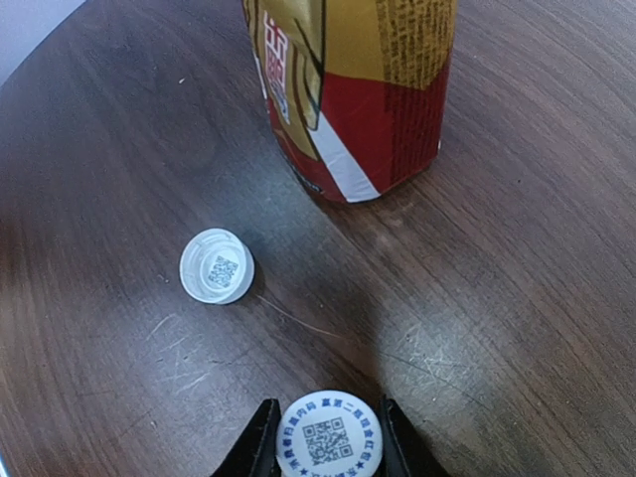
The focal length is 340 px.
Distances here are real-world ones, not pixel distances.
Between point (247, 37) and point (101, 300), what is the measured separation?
0.601ft

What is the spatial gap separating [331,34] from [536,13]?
0.694 ft

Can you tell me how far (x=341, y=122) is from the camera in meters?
0.083

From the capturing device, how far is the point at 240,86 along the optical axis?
17.6cm

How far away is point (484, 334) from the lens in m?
0.115

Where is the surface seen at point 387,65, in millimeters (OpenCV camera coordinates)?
(15, -39, 69)

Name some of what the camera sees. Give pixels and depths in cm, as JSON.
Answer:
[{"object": "shiny printed label", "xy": [388, 119], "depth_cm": 8.7}, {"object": "loose cap", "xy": [217, 265], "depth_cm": 13.5}, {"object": "gripped cap", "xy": [328, 442], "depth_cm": 7.5}, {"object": "dark wood-grain table", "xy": [517, 298], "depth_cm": 11.6}, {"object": "gold red can", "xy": [348, 30], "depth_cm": 5.7}]

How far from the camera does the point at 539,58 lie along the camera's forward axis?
15.0 cm

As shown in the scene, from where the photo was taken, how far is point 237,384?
12.5 centimetres

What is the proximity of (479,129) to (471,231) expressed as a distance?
5.2 cm

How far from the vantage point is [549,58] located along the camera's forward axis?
14.9 cm

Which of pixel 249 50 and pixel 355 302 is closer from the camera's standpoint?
pixel 355 302

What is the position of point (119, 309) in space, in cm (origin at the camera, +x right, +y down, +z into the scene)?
(-10.2, 3.6, 14.5)

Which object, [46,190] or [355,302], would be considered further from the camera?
[46,190]

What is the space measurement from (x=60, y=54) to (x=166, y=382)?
38.6 cm

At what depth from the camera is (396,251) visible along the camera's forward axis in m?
0.131

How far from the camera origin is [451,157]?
0.140 meters

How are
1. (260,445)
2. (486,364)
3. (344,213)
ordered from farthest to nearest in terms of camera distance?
(344,213)
(486,364)
(260,445)
